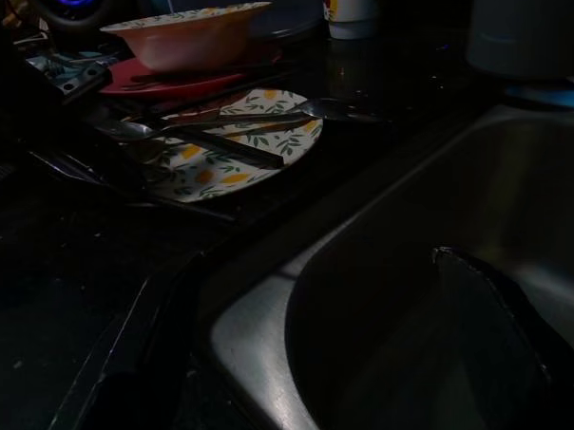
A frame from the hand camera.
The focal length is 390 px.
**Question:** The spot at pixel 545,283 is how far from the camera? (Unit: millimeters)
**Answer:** 392

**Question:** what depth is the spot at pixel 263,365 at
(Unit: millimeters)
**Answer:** 184

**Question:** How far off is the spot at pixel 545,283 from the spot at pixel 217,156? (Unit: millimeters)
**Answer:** 357

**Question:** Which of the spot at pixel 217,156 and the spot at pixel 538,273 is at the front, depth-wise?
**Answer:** spot at pixel 217,156

